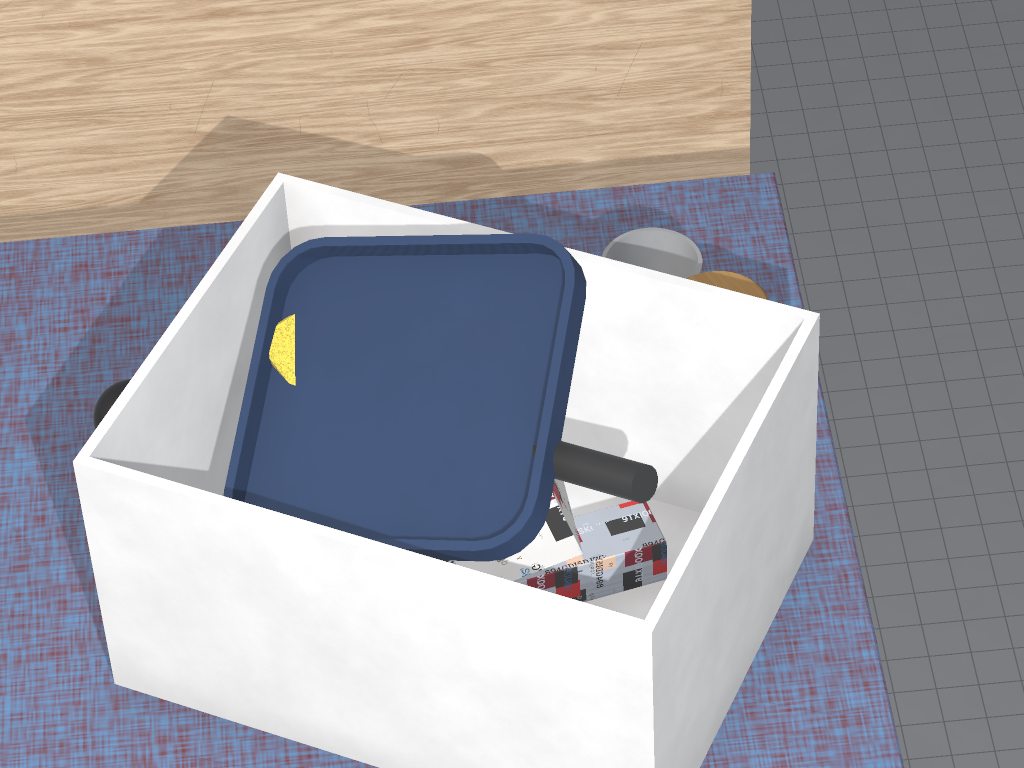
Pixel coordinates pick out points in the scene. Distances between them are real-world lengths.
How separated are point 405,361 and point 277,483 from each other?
0.386 feet

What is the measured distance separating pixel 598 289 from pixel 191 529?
33.4cm

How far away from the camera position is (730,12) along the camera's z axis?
2878 millimetres

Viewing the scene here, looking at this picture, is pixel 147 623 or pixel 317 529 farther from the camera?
pixel 147 623

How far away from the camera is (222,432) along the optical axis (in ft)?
7.95

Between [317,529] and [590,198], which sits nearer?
[317,529]

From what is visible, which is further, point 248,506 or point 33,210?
point 33,210

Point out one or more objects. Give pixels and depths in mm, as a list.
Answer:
- tray (414, 390): 2286 mm

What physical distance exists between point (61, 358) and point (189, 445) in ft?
0.89

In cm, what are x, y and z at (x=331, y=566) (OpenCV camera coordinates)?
(-11.4, 11.5, 218.7)

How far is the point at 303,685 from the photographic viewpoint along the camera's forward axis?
2.29m

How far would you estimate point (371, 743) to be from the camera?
2301 mm

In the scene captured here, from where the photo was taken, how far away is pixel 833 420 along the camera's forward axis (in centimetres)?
380.7

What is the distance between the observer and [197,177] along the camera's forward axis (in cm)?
295.2

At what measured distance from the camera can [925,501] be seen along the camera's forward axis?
3715 mm

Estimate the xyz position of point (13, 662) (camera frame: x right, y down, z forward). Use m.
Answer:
(-0.345, 0.193, 2.396)

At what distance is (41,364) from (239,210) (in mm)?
417

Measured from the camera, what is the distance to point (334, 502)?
2.28m
